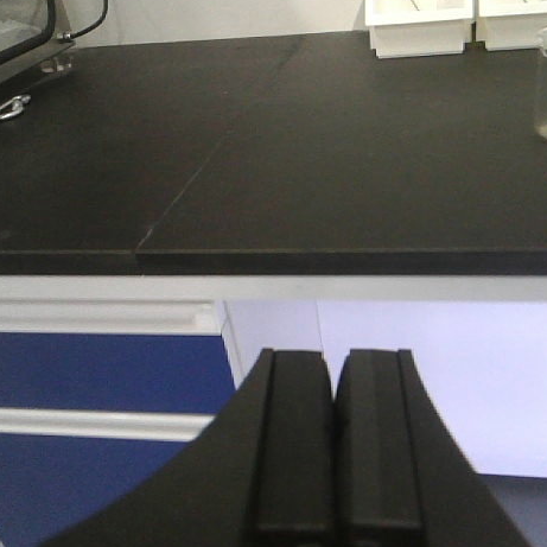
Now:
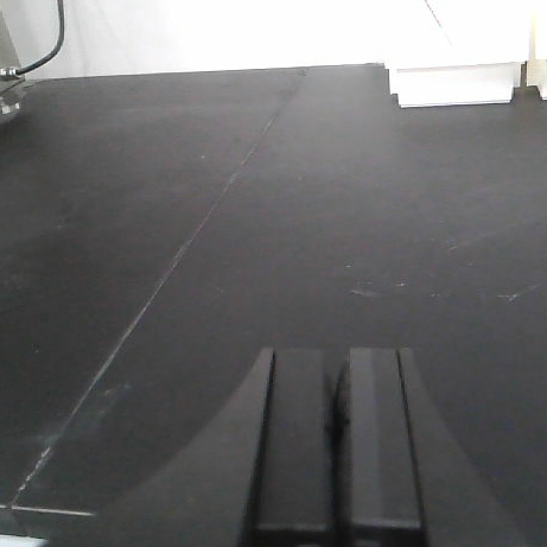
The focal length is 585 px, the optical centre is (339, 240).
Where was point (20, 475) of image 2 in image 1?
[139, 240]
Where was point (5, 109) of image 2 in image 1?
[59, 67]
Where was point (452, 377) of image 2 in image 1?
[397, 191]
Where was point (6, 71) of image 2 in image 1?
[63, 35]
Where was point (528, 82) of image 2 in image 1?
[477, 38]
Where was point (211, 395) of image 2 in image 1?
[249, 206]
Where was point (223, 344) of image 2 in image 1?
[254, 186]
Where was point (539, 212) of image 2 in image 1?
[469, 115]
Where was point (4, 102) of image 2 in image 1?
[58, 62]
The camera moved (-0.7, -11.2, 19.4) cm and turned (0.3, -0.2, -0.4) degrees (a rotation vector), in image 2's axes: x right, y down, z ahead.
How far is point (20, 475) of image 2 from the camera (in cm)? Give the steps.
Same point in image 1: (139, 240)
Lens distortion: small
Without the rotation = (139, 240) rotated by (-0.3, 0.2, 0.4) degrees = (141, 242)
Parallax in y = 242 - 475 = -233 px
Pixels from centre = 242 - 240 = 2 px
Depth = (focal length * move down - pixels from centre * move ahead) / parallax = (585 * (-11.2) - 2 * 19.4) / (-233) = (-6552 - 38.8) / (-233) = -6590.8 / (-233) = 28.3 cm
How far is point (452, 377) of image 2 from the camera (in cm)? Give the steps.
Same point in image 1: (397, 191)
Lens distortion: small
Without the rotation = (397, 191) rotated by (-0.3, 0.2, 0.4) degrees = (399, 194)
Parallax in y = 194 - 377 = -183 px
Pixels from centre = 194 - 240 = -46 px
Depth = (focal length * move down - pixels from centre * move ahead) / parallax = (585 * (-11.2) - (-46) * 19.4) / (-183) = (-6552 - (-892.4)) / (-183) = -5659.6 / (-183) = 30.9 cm
